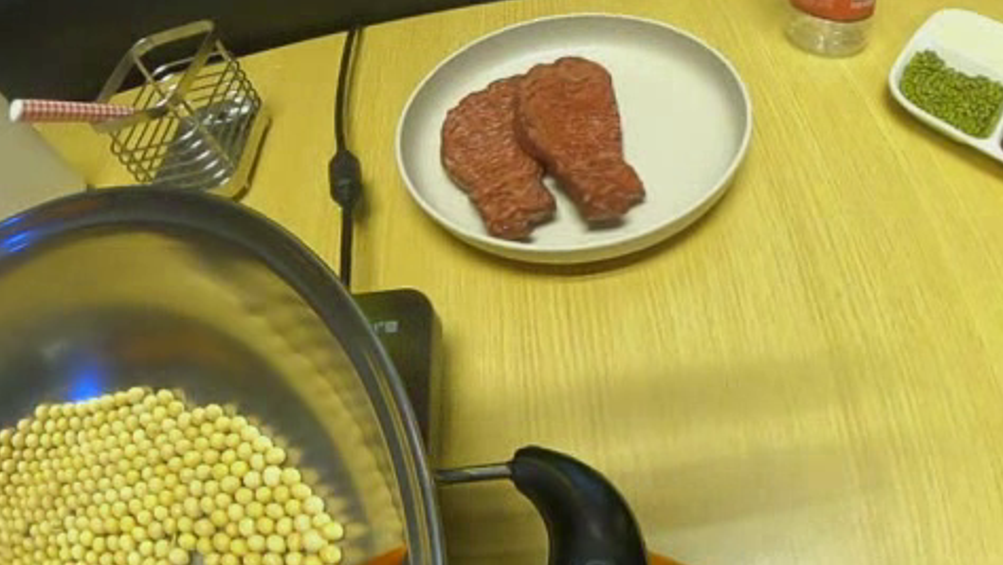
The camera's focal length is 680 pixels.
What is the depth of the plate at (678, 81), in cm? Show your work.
Actual size ≈ 21.0 cm
Edges: (398, 138), (748, 138)
Size in pixels = 748 − 398 = 350 px
Distance from the camera = focal length × actual size ÷ size in pixels = 680 × 21.0 ÷ 350 = 40.8 cm
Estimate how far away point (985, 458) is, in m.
0.245
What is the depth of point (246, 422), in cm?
21.0
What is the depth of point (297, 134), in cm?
47.1
